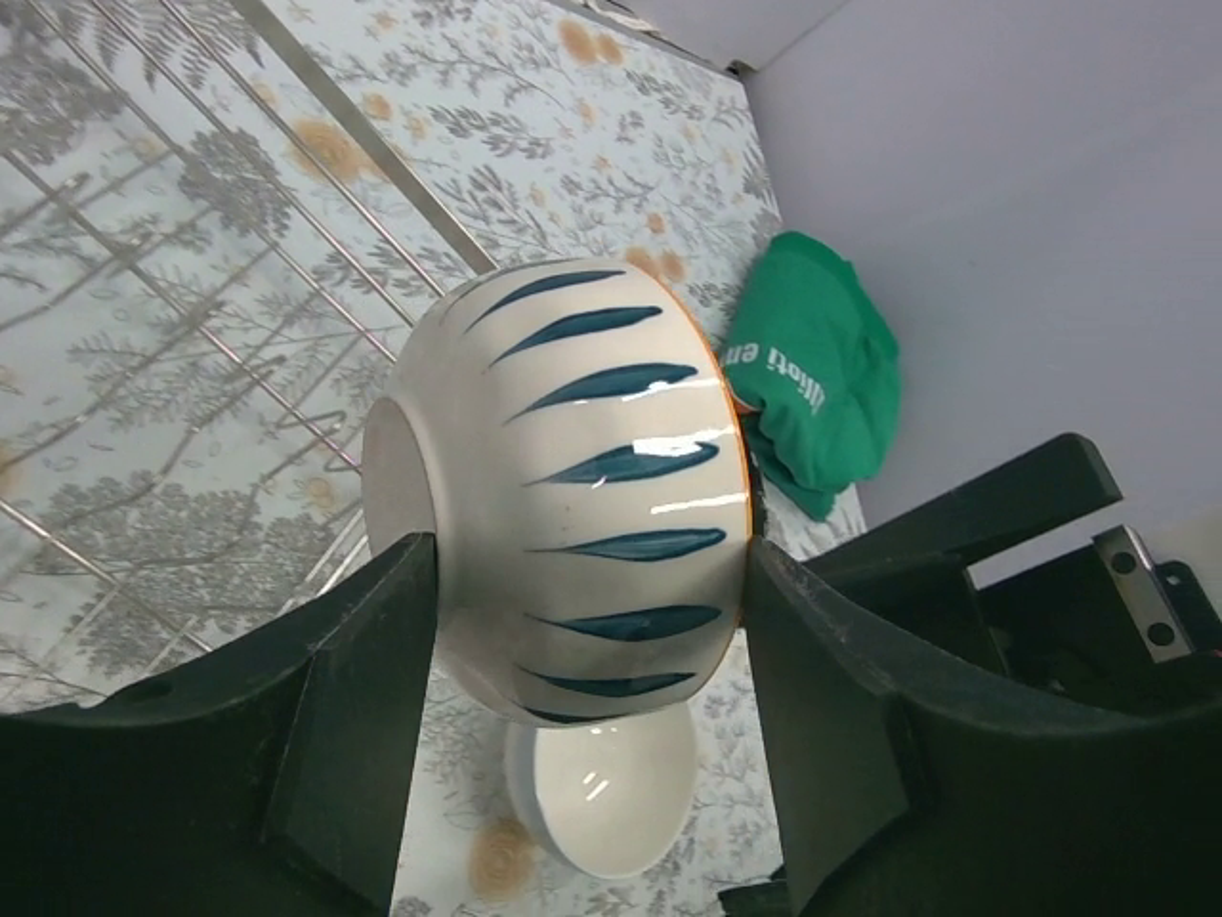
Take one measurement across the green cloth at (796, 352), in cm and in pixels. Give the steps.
True size ≈ 20.5 cm
Edge pixels: (751, 275), (870, 475)
Size in pixels = √((870 - 751)² + (475 - 275)²) = 233 px
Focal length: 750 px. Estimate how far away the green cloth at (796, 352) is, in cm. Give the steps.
Depth = focal length · true size / size in pixels = 750 · 20.5 / 233 = 66.0 cm
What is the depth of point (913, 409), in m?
0.74
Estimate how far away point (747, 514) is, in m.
0.14
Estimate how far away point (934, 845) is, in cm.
6.4
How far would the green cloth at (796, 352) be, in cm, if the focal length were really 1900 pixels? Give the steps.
Depth = focal length · true size / size in pixels = 1900 · 20.5 / 233 = 167.2 cm
